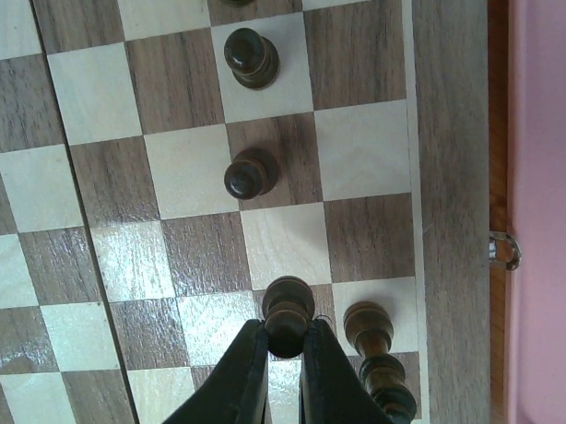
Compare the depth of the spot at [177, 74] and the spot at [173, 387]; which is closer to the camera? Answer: spot at [177, 74]
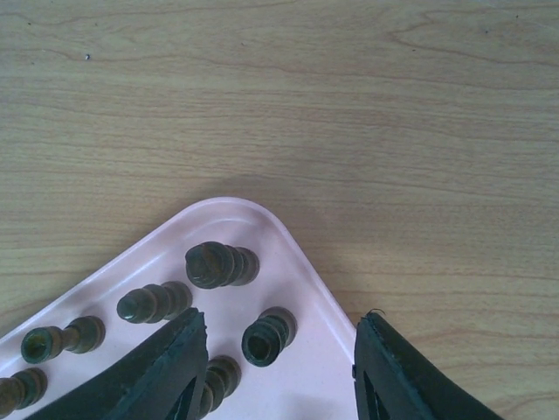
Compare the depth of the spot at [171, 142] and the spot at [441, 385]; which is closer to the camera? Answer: spot at [441, 385]
